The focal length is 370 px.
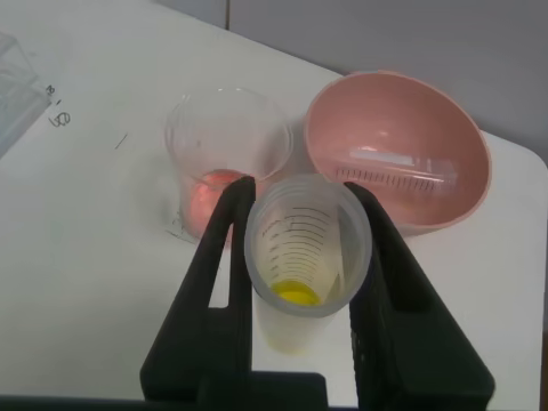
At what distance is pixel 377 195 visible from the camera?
343mm

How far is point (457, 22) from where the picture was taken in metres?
0.34

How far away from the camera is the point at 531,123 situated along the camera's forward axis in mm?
393

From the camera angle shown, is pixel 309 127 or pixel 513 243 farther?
pixel 513 243

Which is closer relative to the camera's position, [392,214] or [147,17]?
[392,214]

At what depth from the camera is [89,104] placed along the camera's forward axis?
0.36 m

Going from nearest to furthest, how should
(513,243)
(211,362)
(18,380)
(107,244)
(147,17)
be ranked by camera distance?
(211,362)
(18,380)
(107,244)
(513,243)
(147,17)

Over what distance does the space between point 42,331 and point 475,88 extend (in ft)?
1.46

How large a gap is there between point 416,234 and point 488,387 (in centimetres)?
23.0

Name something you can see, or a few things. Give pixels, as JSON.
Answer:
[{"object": "tube", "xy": [303, 257]}]

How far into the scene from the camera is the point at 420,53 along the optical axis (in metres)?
0.37

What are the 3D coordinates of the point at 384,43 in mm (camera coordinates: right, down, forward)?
(111, -163, 377)

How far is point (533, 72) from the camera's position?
0.35m

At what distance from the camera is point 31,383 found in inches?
9.63

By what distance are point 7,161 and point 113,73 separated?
134 mm

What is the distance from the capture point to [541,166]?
1.323ft

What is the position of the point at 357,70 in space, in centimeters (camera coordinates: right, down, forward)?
(9.3, -15.0, 41.3)

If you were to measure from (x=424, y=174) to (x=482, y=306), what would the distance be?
0.405 feet
